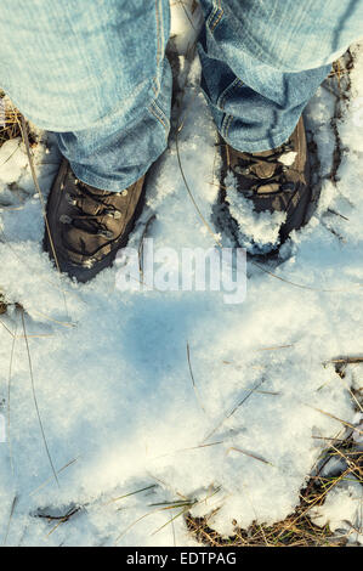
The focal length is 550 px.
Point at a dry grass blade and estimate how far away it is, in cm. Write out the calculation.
Pixel: (37, 402)
Edges: (22, 310), (58, 486)
Size in the image = √((58 - 22)² + (486 - 310)²) = 180 px
Actual size ≈ 22.8 cm
Distance = focal length × actual size / size in the image = 550 × 22.8 / 180 = 69.7 cm
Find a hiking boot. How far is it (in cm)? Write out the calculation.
Pixel: (272, 180)
Edges: (223, 141), (306, 210)
Size in the image = √((306 - 223)² + (210 - 141)²) = 108 px
Actual size ≈ 13.1 cm
Distance = focal length × actual size / size in the image = 550 × 13.1 / 108 = 66.7 cm
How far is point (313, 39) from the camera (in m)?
0.477
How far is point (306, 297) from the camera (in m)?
0.678
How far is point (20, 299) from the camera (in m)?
0.689
